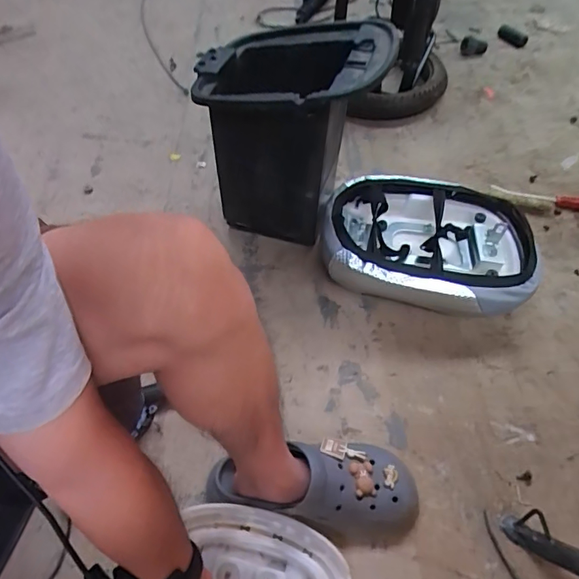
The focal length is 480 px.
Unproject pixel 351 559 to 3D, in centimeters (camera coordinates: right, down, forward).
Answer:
(7.9, 34.4, 60.8)

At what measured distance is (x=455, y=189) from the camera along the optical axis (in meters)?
0.87

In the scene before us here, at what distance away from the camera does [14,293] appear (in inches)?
10.68

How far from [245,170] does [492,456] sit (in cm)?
56.0

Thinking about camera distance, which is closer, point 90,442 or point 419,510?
point 90,442

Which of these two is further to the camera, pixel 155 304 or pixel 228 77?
pixel 228 77

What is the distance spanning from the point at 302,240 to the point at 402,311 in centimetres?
21.9

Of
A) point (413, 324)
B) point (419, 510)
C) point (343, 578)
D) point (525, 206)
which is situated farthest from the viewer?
point (525, 206)

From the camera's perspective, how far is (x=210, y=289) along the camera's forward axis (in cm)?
33.1

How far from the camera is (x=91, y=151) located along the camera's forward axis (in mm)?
1063

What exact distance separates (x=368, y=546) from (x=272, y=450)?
213 millimetres

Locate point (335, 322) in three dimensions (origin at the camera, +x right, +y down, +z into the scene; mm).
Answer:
(79, 57, 825)

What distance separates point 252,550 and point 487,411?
0.40 metres

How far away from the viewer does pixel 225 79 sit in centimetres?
72.9

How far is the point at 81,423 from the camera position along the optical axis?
1.105 ft

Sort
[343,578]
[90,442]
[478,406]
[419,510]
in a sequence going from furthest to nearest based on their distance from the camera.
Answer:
[478,406], [419,510], [343,578], [90,442]

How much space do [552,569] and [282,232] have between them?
63.1cm

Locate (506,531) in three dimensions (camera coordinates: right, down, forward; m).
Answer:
(0.284, 0.317, 0.626)

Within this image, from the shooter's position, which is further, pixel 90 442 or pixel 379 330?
pixel 379 330

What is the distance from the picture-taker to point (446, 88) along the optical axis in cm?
117.0

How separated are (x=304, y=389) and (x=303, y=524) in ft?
0.66

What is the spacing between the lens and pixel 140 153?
3.388 ft

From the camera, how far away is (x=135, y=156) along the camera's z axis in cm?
103.0
